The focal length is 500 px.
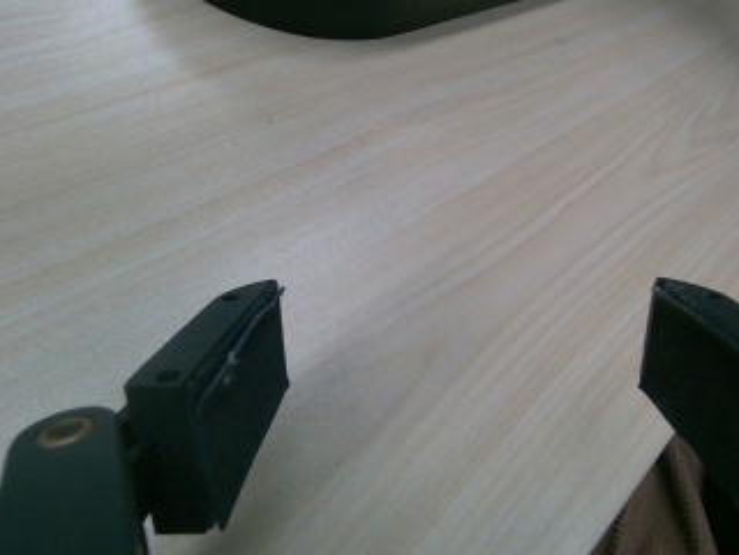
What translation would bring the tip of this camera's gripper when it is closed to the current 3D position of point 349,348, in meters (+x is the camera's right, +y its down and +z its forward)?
(-0.026, 0.013, 0.033)

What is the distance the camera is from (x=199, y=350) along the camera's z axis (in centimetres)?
7.3

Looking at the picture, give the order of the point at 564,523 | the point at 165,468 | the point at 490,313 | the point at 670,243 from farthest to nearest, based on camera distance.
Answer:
the point at 670,243, the point at 490,313, the point at 564,523, the point at 165,468

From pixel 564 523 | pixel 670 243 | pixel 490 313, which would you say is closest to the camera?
pixel 564 523

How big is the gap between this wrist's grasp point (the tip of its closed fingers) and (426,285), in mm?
48

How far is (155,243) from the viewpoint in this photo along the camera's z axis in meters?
0.146

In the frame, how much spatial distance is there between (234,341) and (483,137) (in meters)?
0.150

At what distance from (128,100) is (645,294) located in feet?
0.627

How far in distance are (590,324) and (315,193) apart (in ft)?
0.342

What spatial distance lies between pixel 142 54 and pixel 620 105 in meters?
0.203

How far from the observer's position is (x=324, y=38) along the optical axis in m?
0.199

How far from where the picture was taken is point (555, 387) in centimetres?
15.5

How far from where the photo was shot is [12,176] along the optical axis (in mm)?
145

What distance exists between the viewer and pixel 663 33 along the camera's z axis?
0.272 m

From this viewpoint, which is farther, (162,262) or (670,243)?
(670,243)

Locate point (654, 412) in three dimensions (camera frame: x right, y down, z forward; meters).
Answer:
(0.095, 0.045, 0.159)

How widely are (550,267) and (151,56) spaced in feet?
0.508

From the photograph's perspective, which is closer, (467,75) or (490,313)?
(490,313)

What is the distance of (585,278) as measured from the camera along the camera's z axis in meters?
0.177

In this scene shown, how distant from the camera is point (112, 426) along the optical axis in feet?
0.211

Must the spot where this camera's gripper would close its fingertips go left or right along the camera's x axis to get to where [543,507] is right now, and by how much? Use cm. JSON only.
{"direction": "right", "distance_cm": 2.9}

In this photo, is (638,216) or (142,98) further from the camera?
(638,216)

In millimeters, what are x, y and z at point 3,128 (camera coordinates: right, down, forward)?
(-103, -42, 151)

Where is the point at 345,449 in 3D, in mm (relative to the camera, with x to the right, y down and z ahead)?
(-6, 45, 132)

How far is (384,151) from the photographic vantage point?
0.181 meters

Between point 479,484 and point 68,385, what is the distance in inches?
4.21

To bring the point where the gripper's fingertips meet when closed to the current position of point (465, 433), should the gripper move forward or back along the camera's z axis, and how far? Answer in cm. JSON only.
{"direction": "forward", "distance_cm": 2.9}
